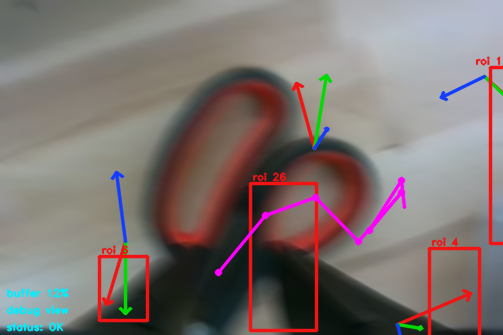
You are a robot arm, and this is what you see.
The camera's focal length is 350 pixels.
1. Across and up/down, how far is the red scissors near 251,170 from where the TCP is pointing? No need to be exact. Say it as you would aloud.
right one centimetre, up two centimetres
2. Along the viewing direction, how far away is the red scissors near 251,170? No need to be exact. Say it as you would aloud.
thirteen centimetres
